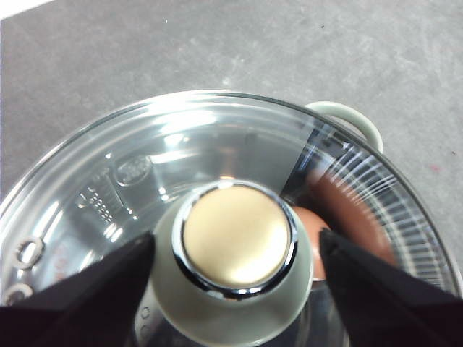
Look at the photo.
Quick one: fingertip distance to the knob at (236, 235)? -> 1.4 centimetres
